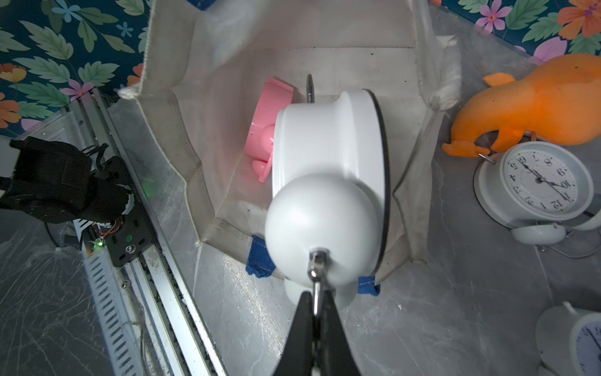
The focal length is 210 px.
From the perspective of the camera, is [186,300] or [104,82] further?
[104,82]

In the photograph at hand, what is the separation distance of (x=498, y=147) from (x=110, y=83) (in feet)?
2.689

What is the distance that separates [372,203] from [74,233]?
1.792 feet

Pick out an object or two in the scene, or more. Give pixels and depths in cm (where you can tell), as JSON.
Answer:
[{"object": "white alarm clock", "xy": [328, 162], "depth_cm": 11.4}, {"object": "canvas bag", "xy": [208, 98]}]

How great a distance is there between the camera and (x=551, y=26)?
0.361m

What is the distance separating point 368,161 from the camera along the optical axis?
109 millimetres

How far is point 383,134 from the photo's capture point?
0.111m

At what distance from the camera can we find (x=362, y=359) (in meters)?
0.272

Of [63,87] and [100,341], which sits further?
[63,87]

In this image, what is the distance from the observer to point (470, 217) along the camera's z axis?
1.038ft

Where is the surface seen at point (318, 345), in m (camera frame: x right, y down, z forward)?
(0.003, 0.052, 0.072)

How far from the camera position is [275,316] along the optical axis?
11.89 inches

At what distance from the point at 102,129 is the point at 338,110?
590 millimetres

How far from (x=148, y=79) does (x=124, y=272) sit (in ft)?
1.179

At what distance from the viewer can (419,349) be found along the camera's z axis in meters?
0.269

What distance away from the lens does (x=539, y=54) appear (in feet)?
1.281

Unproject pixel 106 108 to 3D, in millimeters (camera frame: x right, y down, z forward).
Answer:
(-475, -163, 491)

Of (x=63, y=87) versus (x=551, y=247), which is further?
(x=63, y=87)
